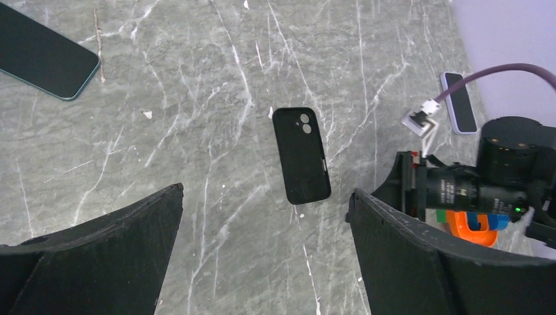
Find the depth of the phone @ x=43, y=59. A rough figure will do.
Answer:
33 centimeters
Please say if the phone @ x=43, y=59 is on the left or right of the tool.
Answer:
left
